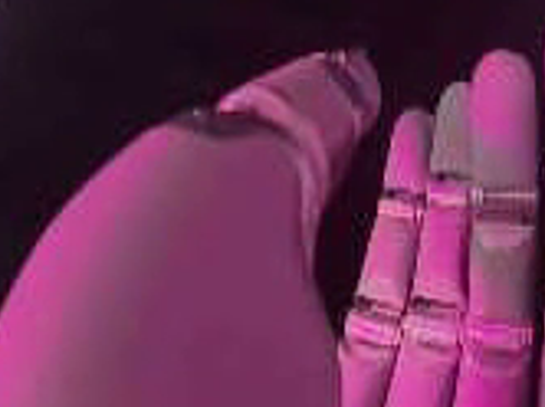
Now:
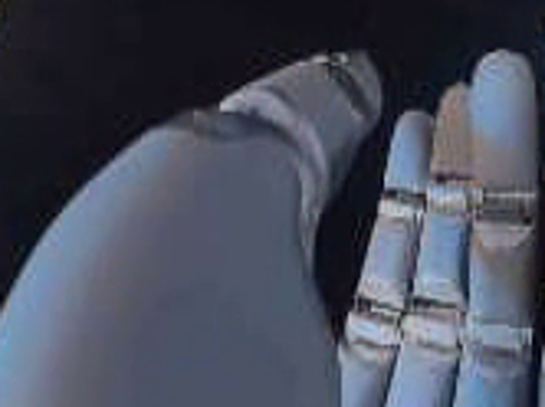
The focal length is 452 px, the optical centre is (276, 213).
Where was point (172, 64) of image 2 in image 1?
[164, 39]
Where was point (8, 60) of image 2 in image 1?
out of view
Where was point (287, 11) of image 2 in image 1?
out of view
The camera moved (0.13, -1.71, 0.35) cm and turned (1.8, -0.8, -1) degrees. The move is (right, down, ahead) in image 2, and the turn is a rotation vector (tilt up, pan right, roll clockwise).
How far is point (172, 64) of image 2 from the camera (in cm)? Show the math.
Match in image 1: (164, 39)
Lens distortion: too large to triangulate
Depth by eye ≈ 89.2 cm
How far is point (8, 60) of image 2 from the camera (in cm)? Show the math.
Match in image 1: out of view, so can't triangulate
Depth by eye ≈ 110.7 cm
